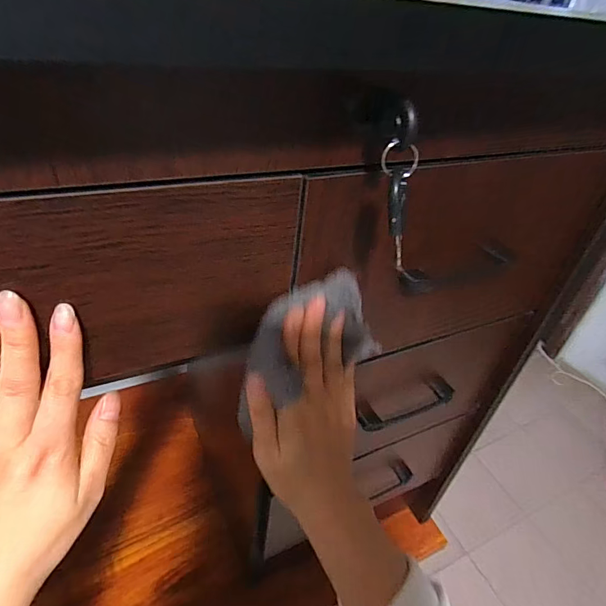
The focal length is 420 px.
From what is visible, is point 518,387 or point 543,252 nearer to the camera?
point 543,252

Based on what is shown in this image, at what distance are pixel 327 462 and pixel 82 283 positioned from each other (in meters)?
0.193

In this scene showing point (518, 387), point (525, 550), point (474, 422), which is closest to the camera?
point (474, 422)

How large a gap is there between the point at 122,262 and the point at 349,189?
5.16 inches

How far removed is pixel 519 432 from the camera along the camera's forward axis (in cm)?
179.3

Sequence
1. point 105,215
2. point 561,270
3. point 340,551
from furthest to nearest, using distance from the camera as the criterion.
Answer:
1. point 561,270
2. point 340,551
3. point 105,215

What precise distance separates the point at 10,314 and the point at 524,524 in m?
1.744

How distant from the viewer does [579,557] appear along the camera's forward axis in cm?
151.6

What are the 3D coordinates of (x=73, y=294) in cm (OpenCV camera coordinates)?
(-11.6, -0.4, 21.3)

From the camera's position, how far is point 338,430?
30.9 centimetres

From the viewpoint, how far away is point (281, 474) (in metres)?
0.290

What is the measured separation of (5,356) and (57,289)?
0.130 ft

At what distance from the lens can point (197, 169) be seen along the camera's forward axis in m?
0.199

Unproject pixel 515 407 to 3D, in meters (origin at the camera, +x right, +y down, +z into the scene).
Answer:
(0.932, 0.459, 1.852)

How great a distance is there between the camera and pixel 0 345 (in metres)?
0.203

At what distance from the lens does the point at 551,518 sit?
1.624 m

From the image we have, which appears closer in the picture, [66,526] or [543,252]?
[66,526]

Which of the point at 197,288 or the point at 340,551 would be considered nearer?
the point at 197,288

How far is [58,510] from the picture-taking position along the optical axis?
0.220 meters

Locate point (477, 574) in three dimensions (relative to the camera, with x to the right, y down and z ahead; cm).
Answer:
(57.5, 89.5, 139.3)

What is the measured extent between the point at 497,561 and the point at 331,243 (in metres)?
1.576

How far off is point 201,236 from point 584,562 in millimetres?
1916

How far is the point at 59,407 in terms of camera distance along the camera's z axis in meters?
0.222
